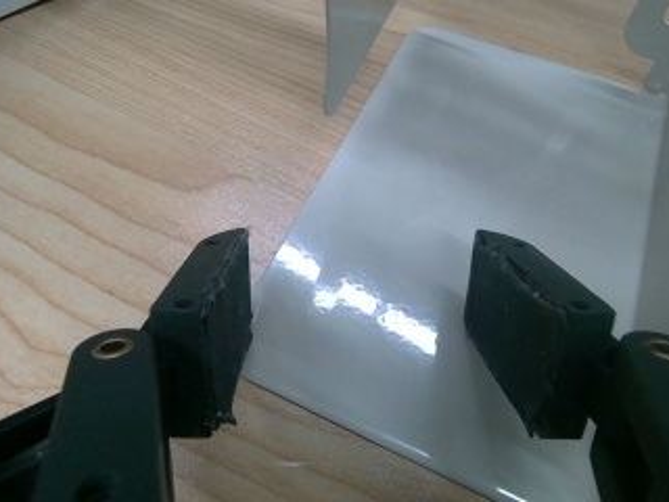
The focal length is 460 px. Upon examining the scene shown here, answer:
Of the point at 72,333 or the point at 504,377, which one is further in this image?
the point at 72,333

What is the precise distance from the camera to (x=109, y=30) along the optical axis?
162mm

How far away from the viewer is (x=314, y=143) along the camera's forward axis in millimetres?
138

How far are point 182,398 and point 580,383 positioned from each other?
2.36 inches

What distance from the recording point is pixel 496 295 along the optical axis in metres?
0.08

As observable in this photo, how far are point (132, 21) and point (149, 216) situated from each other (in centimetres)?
8.9

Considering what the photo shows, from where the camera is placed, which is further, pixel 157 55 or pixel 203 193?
pixel 157 55

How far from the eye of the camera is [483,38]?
0.539 ft

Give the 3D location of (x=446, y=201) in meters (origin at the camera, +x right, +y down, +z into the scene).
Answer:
(0.031, -0.014, 0.128)

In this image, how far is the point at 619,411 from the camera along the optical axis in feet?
0.20

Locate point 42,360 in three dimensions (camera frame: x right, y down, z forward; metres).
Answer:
(-0.068, 0.026, 0.103)

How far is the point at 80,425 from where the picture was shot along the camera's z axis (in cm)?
5.0

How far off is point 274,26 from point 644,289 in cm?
14.5

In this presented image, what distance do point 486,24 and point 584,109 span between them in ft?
0.16

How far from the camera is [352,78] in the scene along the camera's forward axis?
0.497 feet

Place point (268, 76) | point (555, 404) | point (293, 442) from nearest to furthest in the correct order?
point (555, 404)
point (293, 442)
point (268, 76)

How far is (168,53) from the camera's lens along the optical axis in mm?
156

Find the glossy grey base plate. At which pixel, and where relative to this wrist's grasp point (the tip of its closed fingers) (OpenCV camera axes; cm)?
(509,157), offset (4.6, -3.4, 2.4)
